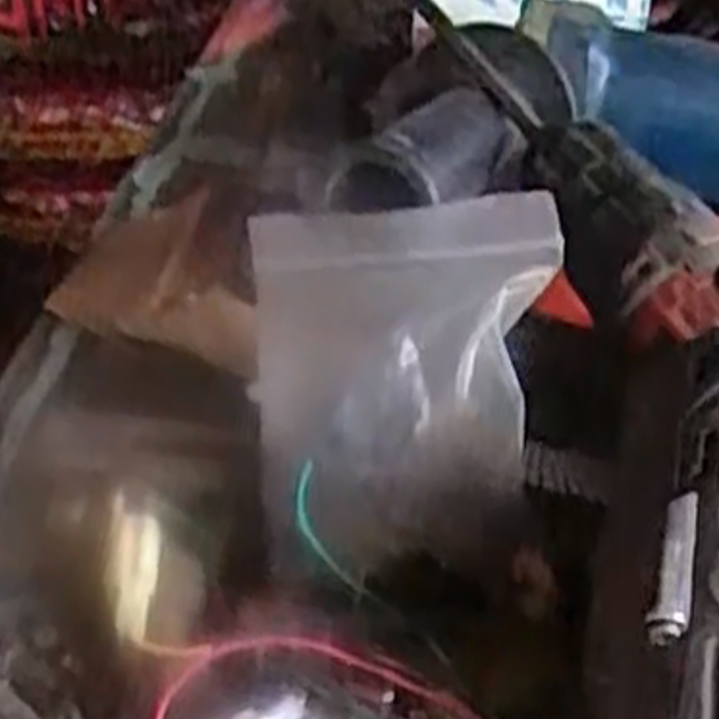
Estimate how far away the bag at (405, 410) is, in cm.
40.7
